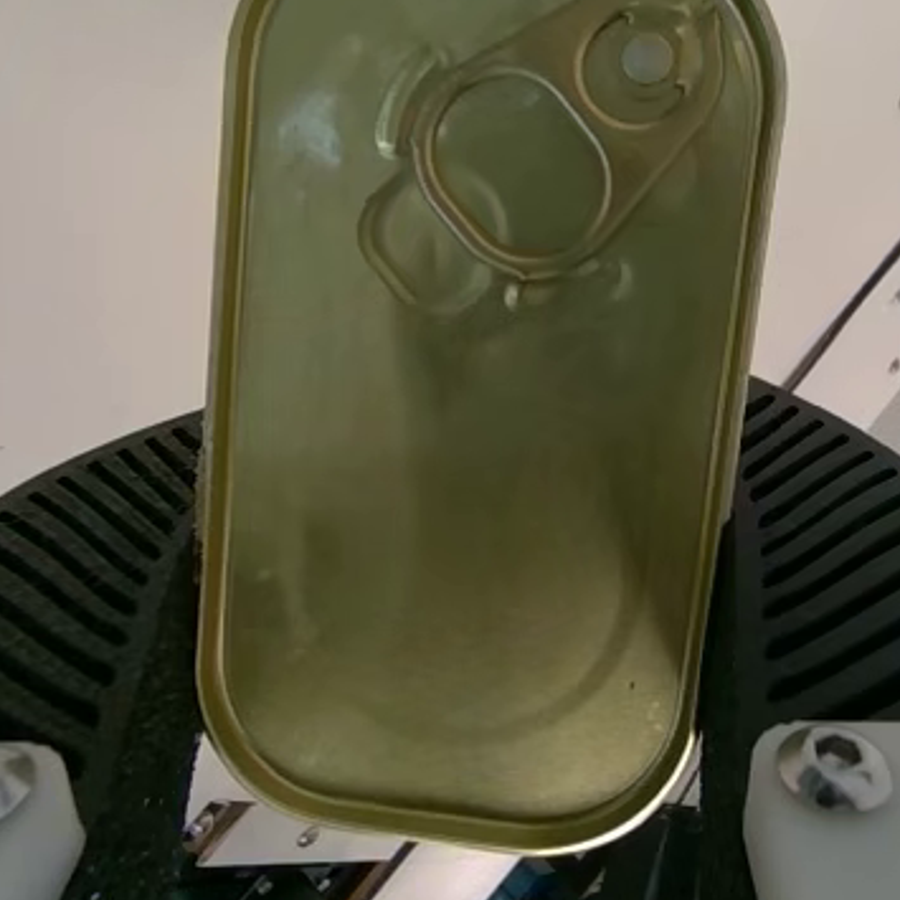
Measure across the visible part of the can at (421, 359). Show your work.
True size ≈ 5.3 cm
Opposite edges: (214, 332), (742, 402)
Apparent size = √((742 - 214)² + (402 - 332)²) = 533 px
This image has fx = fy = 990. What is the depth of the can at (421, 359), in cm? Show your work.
Depth = focal length × true size / apparent size = 990 × 5.3 / 533 = 9.8 cm
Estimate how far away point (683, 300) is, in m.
0.10
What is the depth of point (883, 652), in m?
0.08
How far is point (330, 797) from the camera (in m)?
0.10
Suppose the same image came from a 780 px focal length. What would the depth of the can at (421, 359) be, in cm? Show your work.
Depth = focal length × true size / apparent size = 780 × 5.3 / 533 = 7.8 cm
